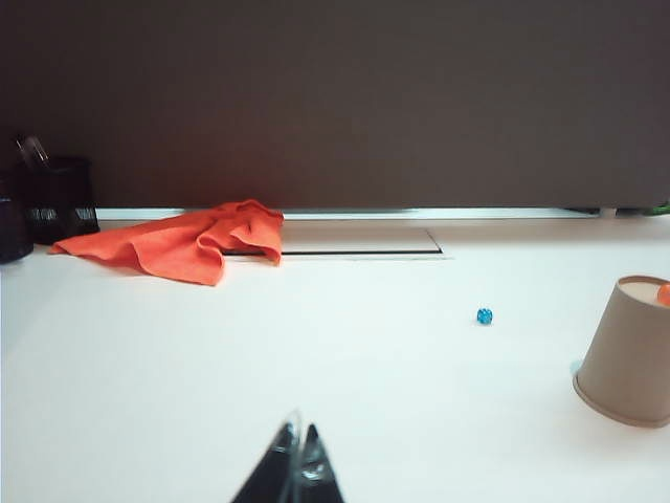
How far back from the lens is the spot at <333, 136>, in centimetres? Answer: 67.5
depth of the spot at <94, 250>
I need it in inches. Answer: 23.1
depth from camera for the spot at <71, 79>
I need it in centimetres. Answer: 61.3
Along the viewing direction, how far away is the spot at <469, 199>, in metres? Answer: 0.737
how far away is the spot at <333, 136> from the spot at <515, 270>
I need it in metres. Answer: 0.307
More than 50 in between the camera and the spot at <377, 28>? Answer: No.
